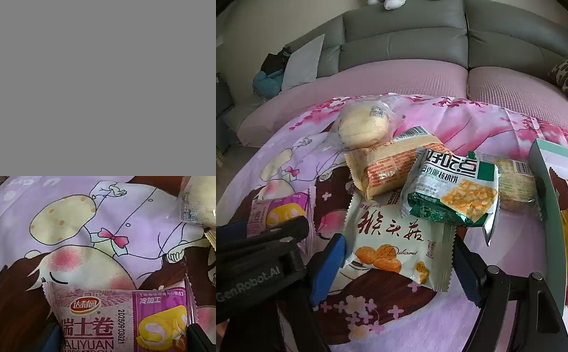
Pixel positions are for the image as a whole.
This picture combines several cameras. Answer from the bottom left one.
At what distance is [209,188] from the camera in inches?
5.47

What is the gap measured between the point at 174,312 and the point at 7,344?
0.122m

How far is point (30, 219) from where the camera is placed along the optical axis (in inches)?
7.27

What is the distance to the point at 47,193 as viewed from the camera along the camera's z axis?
204 mm

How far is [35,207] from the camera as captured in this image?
0.194m

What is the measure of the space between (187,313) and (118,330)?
0.144 ft

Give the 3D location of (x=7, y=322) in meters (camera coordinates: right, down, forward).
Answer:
(-0.080, 0.044, 0.132)

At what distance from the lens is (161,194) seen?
7.31 inches

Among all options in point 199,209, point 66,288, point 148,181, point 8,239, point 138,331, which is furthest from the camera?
point 148,181

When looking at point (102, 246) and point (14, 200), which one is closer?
point (102, 246)

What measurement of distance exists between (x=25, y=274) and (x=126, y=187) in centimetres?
13.2

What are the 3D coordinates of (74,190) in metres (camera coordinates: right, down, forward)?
(-0.037, -0.081, 0.199)

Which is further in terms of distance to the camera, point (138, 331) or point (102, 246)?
point (102, 246)

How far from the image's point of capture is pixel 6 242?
0.173 metres

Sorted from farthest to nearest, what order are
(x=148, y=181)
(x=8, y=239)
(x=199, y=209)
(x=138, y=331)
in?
1. (x=148, y=181)
2. (x=8, y=239)
3. (x=199, y=209)
4. (x=138, y=331)

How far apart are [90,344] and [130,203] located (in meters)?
0.134

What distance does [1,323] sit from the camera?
0.131m

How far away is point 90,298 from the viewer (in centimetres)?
11.3

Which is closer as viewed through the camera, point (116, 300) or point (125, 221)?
point (116, 300)

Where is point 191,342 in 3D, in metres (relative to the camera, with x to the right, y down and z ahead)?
(0.046, 0.043, 0.093)

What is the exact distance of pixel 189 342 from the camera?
9.6 cm

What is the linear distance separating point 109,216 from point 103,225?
11 mm

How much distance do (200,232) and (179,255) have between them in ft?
0.114
